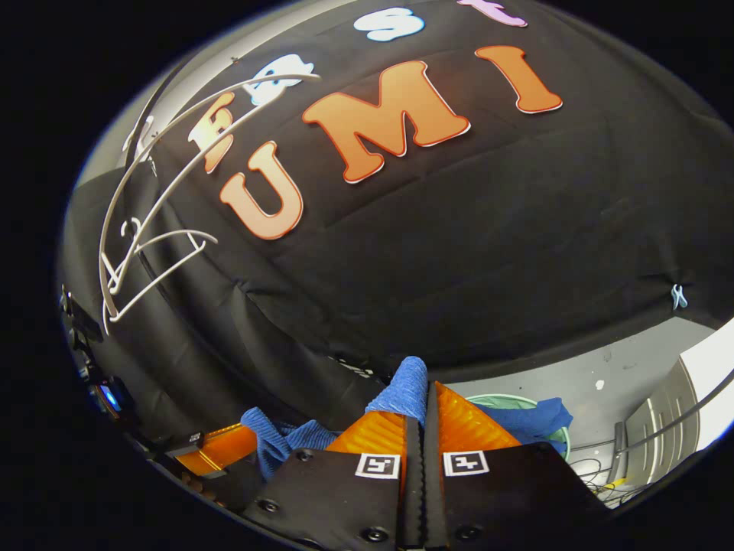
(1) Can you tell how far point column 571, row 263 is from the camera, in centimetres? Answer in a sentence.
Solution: Seen from the camera, point column 571, row 263 lies at a depth of 58.5 centimetres.
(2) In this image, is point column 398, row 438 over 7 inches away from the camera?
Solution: no
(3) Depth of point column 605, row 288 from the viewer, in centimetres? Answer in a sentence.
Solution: Measured from the camera, point column 605, row 288 is 58.3 centimetres away.
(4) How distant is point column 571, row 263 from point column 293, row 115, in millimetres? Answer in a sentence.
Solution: Going straight from point column 293, row 115 to point column 571, row 263 covers 986 millimetres.
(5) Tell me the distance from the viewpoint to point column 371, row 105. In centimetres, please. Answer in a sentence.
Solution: The range from the camera to point column 371, row 105 is 48.6 centimetres.
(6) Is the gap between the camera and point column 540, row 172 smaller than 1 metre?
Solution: yes
